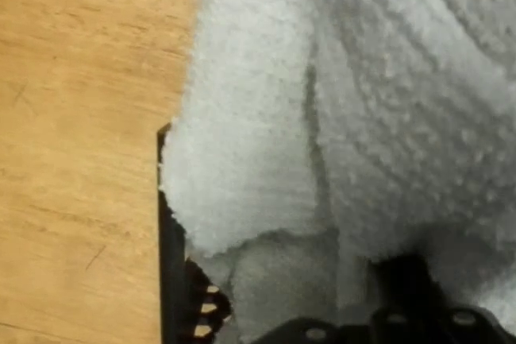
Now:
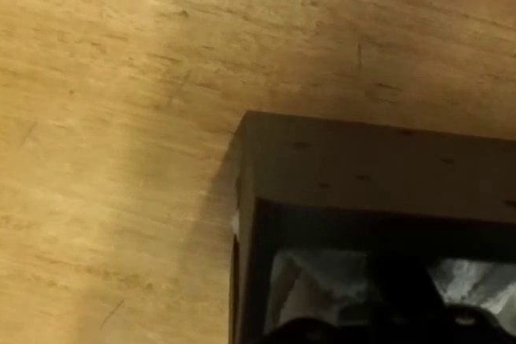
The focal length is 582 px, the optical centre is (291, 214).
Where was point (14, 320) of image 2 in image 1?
[12, 262]
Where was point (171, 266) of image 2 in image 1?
[146, 215]
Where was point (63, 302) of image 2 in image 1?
[52, 246]
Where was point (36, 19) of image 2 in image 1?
out of view
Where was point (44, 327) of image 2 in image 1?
[37, 269]
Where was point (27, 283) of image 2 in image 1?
[21, 228]
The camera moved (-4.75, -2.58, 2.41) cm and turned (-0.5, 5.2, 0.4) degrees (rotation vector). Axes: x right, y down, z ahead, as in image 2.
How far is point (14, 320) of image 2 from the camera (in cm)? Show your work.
Same point in image 1: (12, 262)
Lens distortion: small
Without the rotation = (12, 262) rotated by (0.5, -5.2, -0.4) degrees = (-56, 261)
Shift in x = -56 - 14 = -70 px
Pixels from centre = -56 - 291 = -347 px
Depth = (focal length × move right - pixels from centre × move ahead) / shift = (582 × (-4.75) - (-347) × 2.41) / (-70) = (-2764.5 - (-836.27)) / (-70) = -1928.23 / (-70) = 27.5 cm
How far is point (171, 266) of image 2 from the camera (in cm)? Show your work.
Same point in image 1: (146, 215)
Lens distortion: small
Without the rotation = (146, 215) rotated by (0.5, -5.2, -0.4) degrees = (88, 211)
Shift in x = 88 - 171 = -83 px
Pixels from centre = 88 - 291 = -203 px
Depth = (focal length × move right - pixels from centre × move ahead) / shift = (582 × (-4.75) - (-203) × 2.41) / (-83) = (-2764.5 - (-489.23)) / (-83) = -2275.27 / (-83) = 27.4 cm
